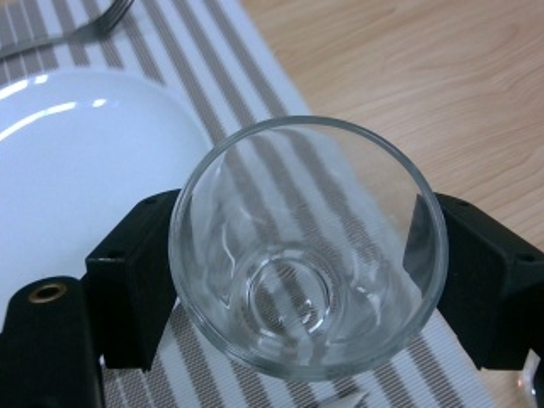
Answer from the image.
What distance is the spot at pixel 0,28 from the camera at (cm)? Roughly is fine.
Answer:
I'd say 30 centimetres.
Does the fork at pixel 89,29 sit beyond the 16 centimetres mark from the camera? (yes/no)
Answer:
Yes.
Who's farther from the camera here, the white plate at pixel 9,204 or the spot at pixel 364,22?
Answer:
The spot at pixel 364,22 is more distant.
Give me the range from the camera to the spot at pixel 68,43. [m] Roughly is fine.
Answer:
Depth: 0.29 metres.
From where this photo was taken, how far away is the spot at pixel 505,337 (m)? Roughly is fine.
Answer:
Somewhere near 0.07 metres.
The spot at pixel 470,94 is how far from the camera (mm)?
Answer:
About 266 millimetres.
